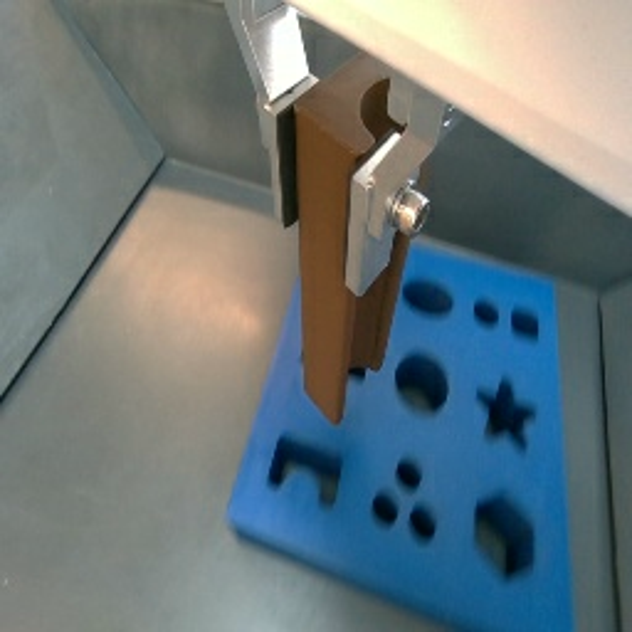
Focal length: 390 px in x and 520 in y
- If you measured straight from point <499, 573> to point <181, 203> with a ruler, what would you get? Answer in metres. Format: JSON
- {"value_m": 0.438}
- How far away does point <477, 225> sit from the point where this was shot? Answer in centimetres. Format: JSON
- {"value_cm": 41.5}
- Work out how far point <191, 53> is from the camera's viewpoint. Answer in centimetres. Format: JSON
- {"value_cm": 43.3}
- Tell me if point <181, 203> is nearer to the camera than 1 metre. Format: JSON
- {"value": true}
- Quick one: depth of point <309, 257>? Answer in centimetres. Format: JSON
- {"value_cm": 15.7}
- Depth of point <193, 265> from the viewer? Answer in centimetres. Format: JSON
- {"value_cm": 43.5}
